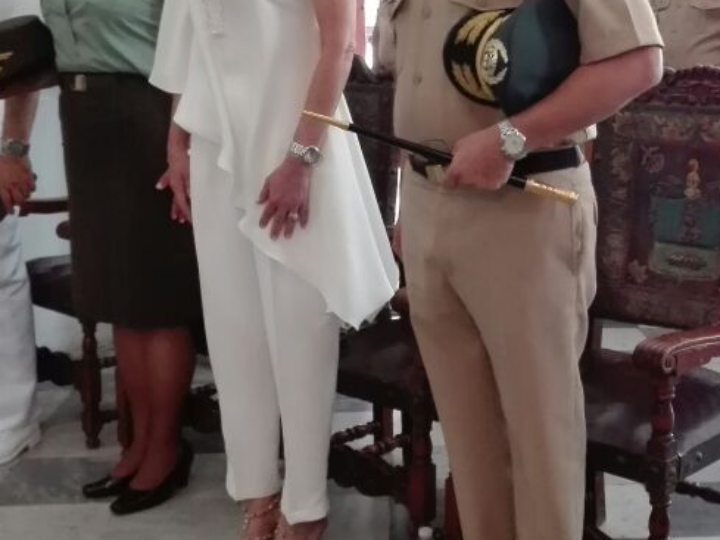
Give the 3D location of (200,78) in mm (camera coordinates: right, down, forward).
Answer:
(-306, -374, 2430)

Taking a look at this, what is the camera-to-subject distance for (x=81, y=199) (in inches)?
116

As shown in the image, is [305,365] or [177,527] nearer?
[305,365]

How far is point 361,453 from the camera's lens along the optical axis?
9.29 feet

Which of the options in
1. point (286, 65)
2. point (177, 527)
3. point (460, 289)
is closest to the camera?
point (460, 289)

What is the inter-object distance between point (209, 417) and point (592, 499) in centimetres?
136

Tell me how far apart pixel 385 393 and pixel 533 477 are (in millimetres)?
676

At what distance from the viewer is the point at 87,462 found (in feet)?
11.1

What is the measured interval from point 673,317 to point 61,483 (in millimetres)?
1654

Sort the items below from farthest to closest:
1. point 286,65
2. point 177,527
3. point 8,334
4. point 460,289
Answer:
point 8,334 > point 177,527 > point 286,65 > point 460,289

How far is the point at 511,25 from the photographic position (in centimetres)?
169

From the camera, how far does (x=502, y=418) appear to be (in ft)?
6.79

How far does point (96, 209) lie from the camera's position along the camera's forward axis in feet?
9.57

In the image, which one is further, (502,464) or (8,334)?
(8,334)

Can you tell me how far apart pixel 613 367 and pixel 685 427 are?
1.12ft

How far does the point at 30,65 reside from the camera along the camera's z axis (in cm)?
293

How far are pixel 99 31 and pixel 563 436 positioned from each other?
1.48m

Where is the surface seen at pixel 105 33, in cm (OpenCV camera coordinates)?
(-56, -53, 280)

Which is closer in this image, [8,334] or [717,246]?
[717,246]

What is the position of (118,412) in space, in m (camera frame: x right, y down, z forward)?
(-0.64, 0.38, 3.44)

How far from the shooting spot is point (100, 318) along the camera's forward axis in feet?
9.76

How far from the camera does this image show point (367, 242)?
2.41 m

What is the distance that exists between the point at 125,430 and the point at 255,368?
887mm
